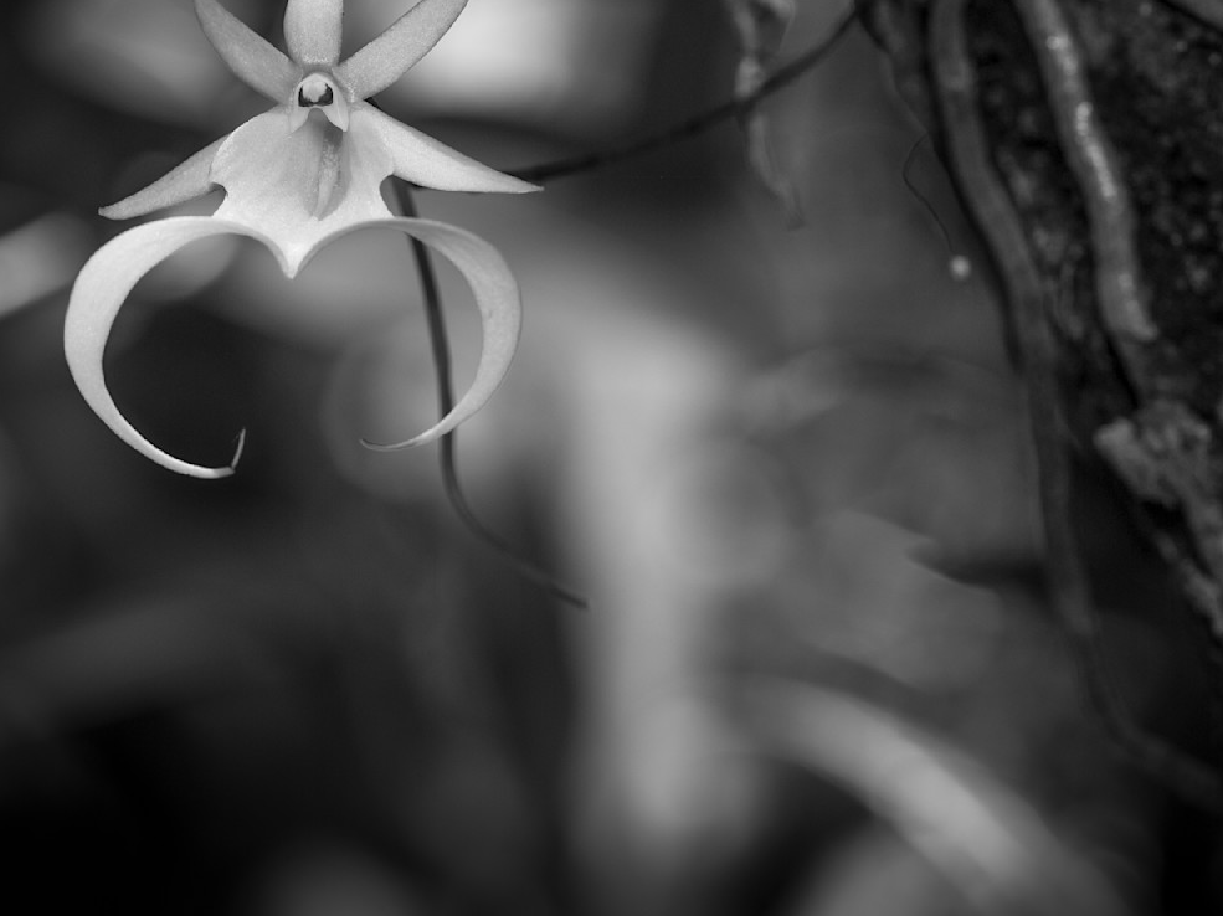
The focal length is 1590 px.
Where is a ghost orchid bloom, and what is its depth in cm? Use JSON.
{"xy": [304, 181], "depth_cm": 25.2}
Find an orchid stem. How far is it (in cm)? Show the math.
Location: (445, 410)
Edge pixels: (392, 184), (560, 600)
Size in the image = √((560 - 392)² + (600 - 184)²) = 449 px
True size ≈ 8.3 cm
Distance = focal length · true size / size in the image = 1590 · 8.3 / 449 = 29.4 cm
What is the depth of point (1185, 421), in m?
0.280
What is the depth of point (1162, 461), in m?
0.280
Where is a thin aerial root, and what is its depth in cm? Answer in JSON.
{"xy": [1031, 360], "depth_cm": 30.0}
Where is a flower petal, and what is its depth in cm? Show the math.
Location: (106, 305)
Edge pixels: (114, 432), (143, 225)
Size in the image = √((143 - 114)² + (432 - 225)²) = 209 px
True size ≈ 3.1 cm
Distance = focal length · true size / size in the image = 1590 · 3.1 / 209 = 23.6 cm
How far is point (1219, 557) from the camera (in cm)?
27.7
